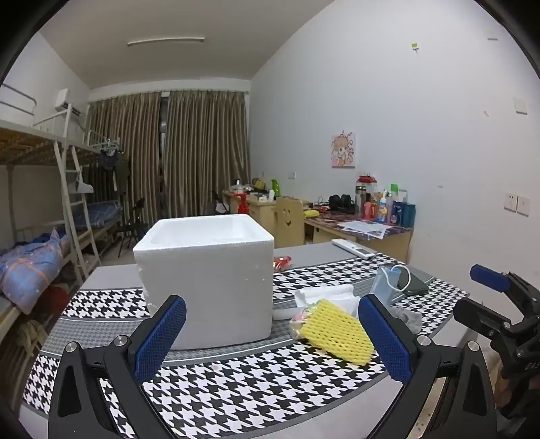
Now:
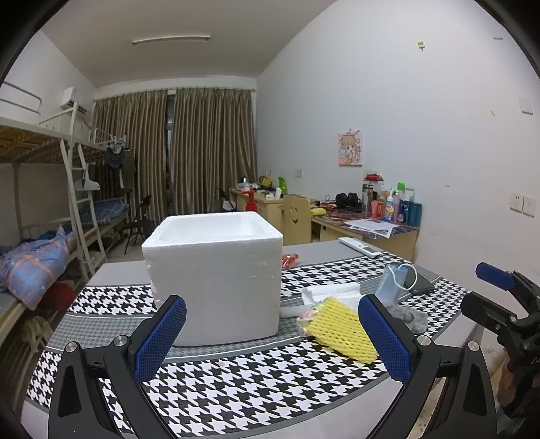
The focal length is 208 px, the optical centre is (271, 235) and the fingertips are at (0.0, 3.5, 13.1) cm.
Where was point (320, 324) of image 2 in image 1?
[313, 326]
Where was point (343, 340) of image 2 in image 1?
[336, 342]
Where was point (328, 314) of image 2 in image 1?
[321, 317]
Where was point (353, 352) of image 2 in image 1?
[347, 354]
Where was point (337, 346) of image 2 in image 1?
[331, 348]
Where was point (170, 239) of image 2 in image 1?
[162, 242]
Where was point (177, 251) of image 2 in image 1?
[169, 254]
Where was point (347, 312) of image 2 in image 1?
[340, 315]
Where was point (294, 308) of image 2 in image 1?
[287, 310]
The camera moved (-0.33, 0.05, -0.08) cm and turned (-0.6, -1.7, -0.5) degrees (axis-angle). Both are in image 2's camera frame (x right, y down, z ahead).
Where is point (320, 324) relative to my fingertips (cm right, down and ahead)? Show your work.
In image 1: (313, 326)
Lens distortion: small
Corrected for the turn = (313, 326) rotated by (0.6, 1.7, 0.5) degrees = (318, 324)
Parallax in x = 318 - 320 = -2 px, too small to triangulate
Depth by eye: about 26.5 cm
Right of the camera: about 6.8 cm
Down from the camera: about 12.4 cm
Offset = (right, down, depth) - fingertips = (6.8, 12.4, 26.5) - (0.0, 3.5, 13.1) = (6.8, 8.9, 13.4) cm
Between the fingers? no
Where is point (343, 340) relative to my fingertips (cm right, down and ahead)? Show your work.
In image 1: (336, 342)
Lens distortion: too large to triangulate
Depth by eye: about 24.8 cm
Right of the camera: about 9.8 cm
Down from the camera: about 14.5 cm
Offset = (right, down, depth) - fingertips = (9.8, 14.5, 24.8) - (0.0, 3.5, 13.1) = (9.8, 11.0, 11.7) cm
Between the fingers? no
